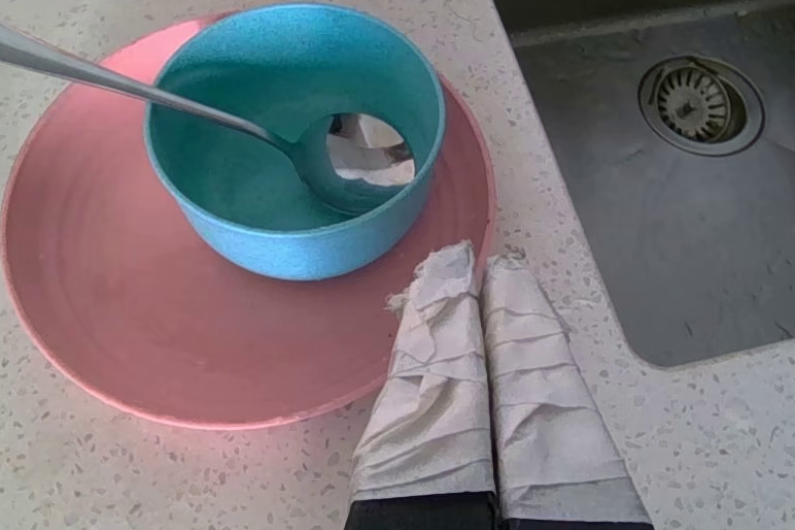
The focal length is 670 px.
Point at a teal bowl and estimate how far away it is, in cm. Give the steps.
Location: (292, 63)
Endpoints: (254, 271), (327, 6)
Size in pixels = √((327 - 254)² + (271 - 6)²) = 275 px
True size ≈ 12.0 cm
Depth = focal length × true size / size in pixels = 670 × 12.0 / 275 = 29.2 cm
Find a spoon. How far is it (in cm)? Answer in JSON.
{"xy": [351, 156], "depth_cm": 27.5}
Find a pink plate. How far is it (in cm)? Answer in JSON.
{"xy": [214, 346], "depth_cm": 26.7}
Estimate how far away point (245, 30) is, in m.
0.283
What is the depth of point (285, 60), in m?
0.296
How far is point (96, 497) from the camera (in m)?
0.251
